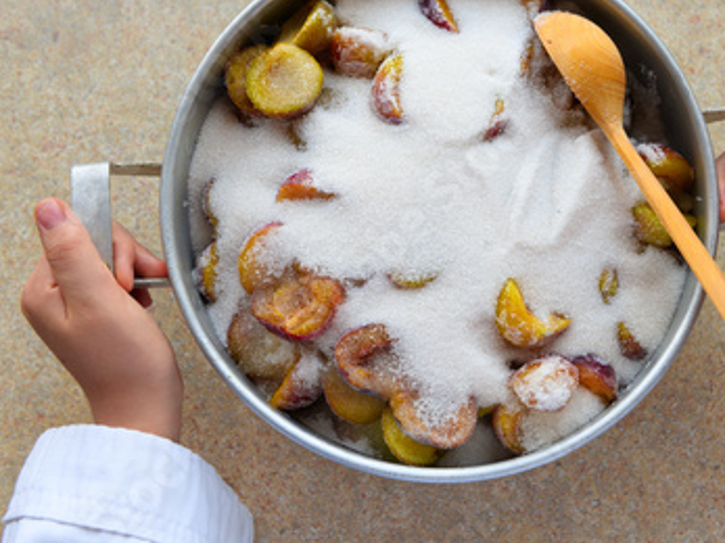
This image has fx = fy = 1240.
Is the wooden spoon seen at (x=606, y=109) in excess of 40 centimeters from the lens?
Yes
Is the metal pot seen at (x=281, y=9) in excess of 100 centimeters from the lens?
No
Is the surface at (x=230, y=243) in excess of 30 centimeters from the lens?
Yes
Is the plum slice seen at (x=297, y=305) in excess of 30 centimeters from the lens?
Yes
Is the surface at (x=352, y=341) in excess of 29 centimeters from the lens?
Yes
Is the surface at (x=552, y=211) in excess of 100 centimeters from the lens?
No
